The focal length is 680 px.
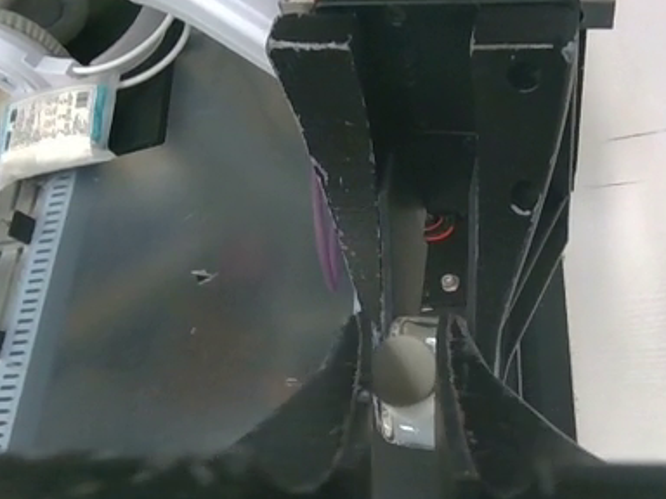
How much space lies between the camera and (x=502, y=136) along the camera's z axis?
15.6 cm

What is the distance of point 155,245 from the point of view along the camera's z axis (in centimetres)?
66.1

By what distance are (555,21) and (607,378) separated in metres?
0.359

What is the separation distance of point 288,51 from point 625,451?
37.0 cm

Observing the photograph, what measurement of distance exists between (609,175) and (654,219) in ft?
0.165

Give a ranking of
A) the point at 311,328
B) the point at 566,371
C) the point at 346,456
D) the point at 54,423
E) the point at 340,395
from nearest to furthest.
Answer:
the point at 346,456, the point at 340,395, the point at 566,371, the point at 311,328, the point at 54,423

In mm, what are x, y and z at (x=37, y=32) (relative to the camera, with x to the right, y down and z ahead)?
(-296, -220, 719)

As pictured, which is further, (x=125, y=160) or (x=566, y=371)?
(x=125, y=160)

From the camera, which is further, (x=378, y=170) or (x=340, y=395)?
(x=378, y=170)

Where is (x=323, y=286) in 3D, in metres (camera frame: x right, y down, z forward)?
(-0.007, 0.031, 0.561)

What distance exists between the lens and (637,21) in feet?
1.784

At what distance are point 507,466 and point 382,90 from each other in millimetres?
118

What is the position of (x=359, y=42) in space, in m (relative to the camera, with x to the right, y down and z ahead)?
(0.006, -0.047, 0.155)

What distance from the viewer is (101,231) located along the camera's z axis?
2.300ft

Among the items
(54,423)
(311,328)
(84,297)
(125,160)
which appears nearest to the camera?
(311,328)

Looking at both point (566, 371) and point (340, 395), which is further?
point (566, 371)

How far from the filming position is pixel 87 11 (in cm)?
80.9

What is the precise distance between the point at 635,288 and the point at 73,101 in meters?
0.554

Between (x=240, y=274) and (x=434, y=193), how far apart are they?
42.4 centimetres

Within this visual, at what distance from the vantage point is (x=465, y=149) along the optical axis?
7.32 inches

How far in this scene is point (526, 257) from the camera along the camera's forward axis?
18.4cm

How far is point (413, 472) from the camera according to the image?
0.466m

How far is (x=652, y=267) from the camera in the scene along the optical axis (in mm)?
455
